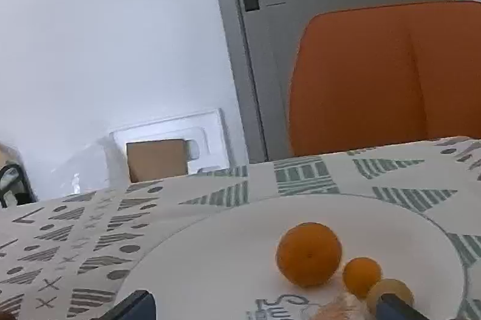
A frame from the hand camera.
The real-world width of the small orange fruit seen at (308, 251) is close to 4.3 centimetres.
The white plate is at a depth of 31.4 centimetres.
